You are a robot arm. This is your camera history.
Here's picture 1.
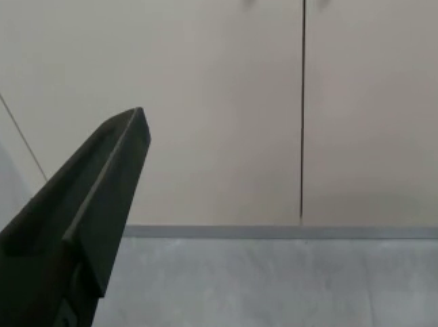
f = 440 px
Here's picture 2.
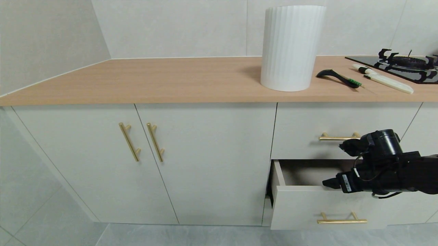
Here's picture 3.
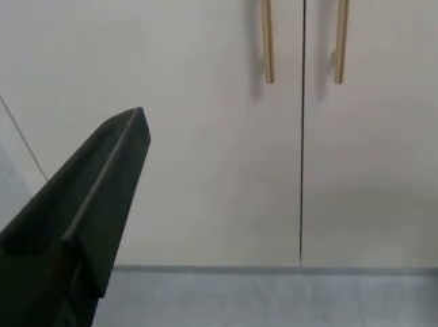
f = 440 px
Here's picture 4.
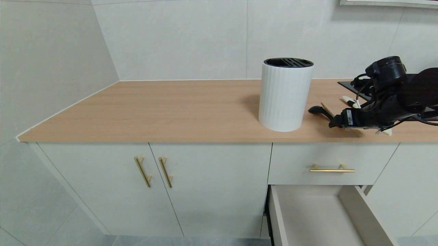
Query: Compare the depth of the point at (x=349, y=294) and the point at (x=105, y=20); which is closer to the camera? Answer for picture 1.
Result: the point at (x=105, y=20)
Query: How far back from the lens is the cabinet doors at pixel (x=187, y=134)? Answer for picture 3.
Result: about 23.4 in
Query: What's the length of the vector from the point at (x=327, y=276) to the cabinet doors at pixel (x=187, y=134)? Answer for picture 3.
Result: about 19.4 in
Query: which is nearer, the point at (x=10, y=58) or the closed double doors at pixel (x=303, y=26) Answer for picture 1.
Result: the closed double doors at pixel (x=303, y=26)
